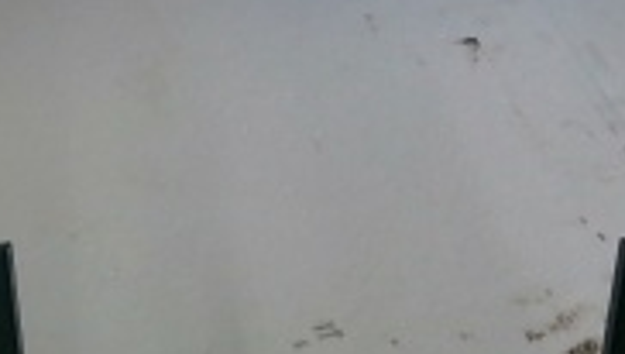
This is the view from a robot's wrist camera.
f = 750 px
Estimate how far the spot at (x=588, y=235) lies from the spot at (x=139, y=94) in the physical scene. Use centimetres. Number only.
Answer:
17.2
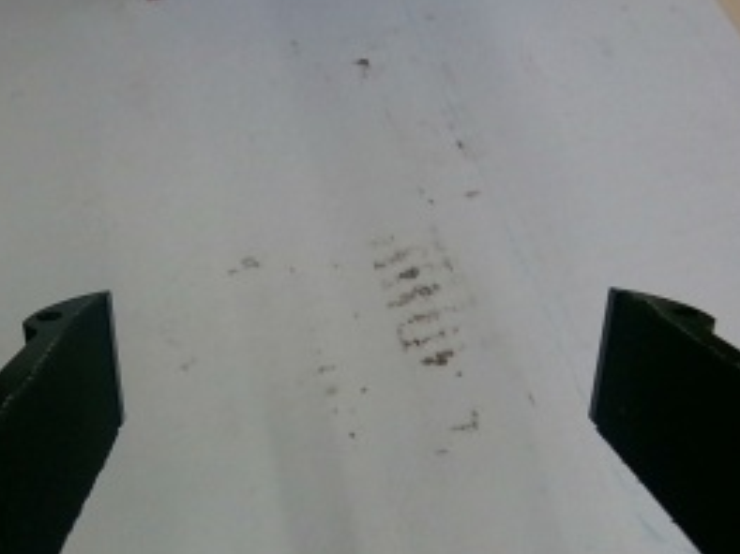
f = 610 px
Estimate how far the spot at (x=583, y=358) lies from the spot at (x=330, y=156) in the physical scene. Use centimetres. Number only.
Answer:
16.6
